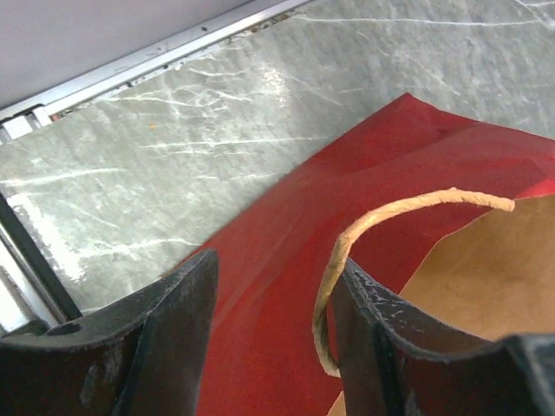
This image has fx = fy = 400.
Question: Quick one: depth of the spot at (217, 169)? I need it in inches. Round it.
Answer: Approximately 16 in

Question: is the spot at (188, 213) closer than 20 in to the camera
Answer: Yes

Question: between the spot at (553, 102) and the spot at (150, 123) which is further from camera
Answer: The spot at (553, 102)

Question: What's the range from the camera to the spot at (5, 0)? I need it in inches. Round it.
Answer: Approximately 9 in

